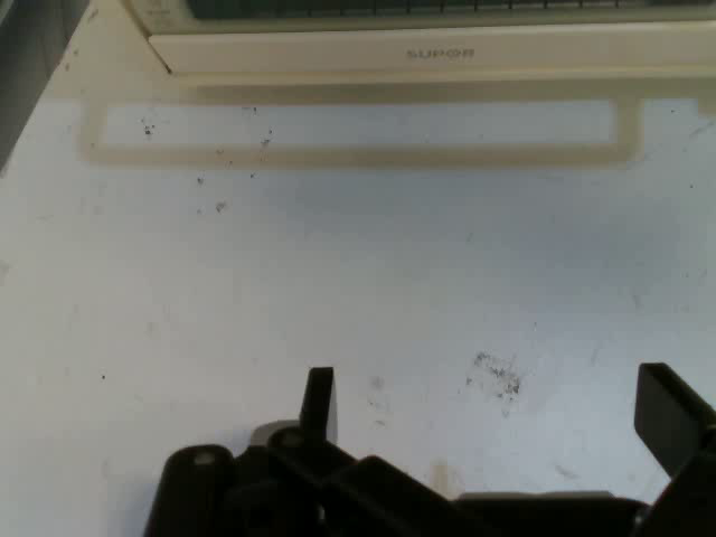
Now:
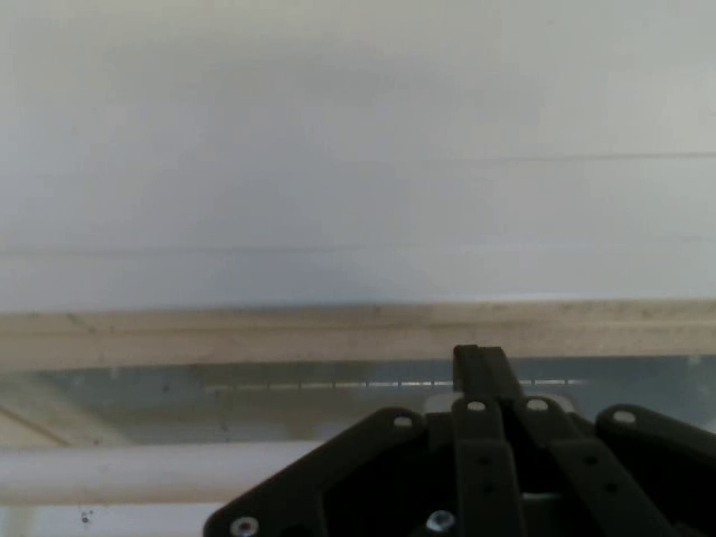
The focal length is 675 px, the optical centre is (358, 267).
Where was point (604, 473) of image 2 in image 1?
on the gripper
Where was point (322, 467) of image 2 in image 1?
on the gripper
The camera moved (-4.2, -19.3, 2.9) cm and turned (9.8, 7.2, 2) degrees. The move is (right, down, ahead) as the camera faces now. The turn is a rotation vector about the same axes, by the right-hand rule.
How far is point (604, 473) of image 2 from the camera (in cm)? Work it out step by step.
Same point in image 1: it moves with the camera, so can't triangulate
Estimated depth ≈ 10.7 cm
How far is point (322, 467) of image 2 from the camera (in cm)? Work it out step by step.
Same point in image 1: it moves with the camera, so can't triangulate
Estimated depth ≈ 11.8 cm
